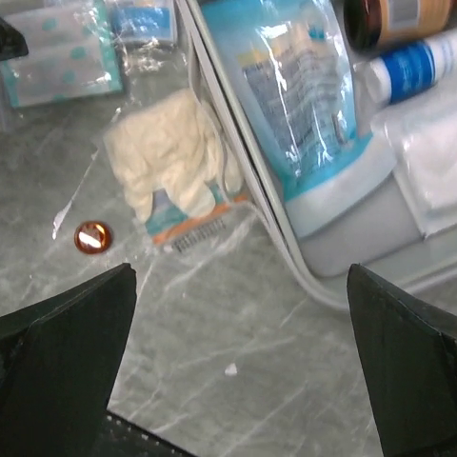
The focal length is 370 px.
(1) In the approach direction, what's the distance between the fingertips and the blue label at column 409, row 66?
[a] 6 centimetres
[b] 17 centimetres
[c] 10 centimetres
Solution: [b]
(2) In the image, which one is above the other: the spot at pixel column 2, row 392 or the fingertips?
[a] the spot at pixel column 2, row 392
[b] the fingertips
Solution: [b]
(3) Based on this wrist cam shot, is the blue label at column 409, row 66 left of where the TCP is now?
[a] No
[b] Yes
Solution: [a]
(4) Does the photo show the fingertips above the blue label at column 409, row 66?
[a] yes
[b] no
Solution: [b]
